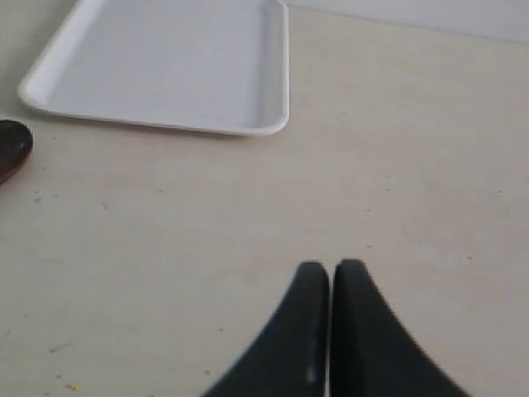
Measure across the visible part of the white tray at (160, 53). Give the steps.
Actual size ≈ 19.5 cm
Edge pixels: (51, 40), (286, 67)
Apparent size = sqrt((286 - 51)^2 + (67 - 40)^2) = 237 px
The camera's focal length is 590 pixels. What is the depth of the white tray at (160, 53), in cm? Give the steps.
Distance from the camera = focal length * actual size / apparent size = 590 * 19.5 / 237 = 48.5 cm
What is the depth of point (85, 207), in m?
0.37
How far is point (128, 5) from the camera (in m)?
0.59
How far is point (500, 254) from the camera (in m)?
0.40
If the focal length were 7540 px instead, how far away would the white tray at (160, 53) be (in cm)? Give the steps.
Distance from the camera = focal length * actual size / apparent size = 7540 * 19.5 / 237 = 620.4 cm
